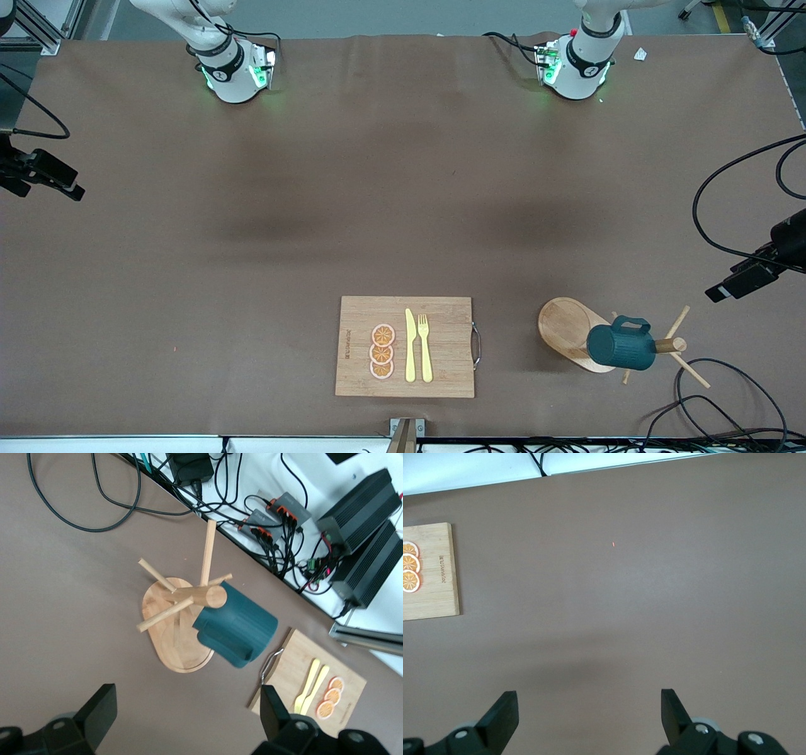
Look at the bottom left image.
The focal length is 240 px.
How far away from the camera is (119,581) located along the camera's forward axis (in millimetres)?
501

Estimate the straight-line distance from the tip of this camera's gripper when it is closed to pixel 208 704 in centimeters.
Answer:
45.5

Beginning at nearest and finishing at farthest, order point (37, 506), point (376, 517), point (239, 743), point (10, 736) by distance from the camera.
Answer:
point (10, 736), point (37, 506), point (239, 743), point (376, 517)

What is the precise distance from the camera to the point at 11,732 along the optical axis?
9.7 cm

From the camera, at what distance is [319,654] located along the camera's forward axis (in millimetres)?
670

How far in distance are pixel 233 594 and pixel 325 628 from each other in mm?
485

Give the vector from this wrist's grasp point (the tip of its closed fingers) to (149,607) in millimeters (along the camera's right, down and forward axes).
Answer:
(-103, -60, 351)

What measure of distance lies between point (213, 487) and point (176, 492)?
0.095 meters

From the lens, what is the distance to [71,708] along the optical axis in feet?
1.586

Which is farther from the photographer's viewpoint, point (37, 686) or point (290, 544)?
point (290, 544)

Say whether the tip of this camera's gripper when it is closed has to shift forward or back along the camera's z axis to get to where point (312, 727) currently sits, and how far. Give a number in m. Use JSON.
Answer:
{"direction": "back", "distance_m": 0.060}

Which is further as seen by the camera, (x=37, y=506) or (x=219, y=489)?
(x=219, y=489)

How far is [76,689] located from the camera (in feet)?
1.590

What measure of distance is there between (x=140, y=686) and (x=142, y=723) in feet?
0.272

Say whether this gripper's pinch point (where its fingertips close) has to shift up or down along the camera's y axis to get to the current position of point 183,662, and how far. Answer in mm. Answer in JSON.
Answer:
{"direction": "down", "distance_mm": 62}

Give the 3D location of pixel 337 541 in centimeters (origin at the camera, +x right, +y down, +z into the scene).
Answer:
(36.1, -17.6, 65.2)

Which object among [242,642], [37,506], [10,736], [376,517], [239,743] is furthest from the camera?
[376,517]

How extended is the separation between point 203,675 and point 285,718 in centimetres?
47.6

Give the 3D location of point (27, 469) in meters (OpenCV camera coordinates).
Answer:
(-0.316, -0.247, 0.437)

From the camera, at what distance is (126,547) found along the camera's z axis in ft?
1.646

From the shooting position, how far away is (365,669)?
760 millimetres

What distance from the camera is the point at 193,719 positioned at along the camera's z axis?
574mm

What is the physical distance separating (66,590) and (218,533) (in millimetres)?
344

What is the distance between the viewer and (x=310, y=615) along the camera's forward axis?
0.671 m

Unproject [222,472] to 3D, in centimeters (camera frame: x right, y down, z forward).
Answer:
(4.5, -31.8, 57.2)

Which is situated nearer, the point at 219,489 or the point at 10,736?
the point at 10,736

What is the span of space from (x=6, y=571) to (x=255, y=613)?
1.454ft
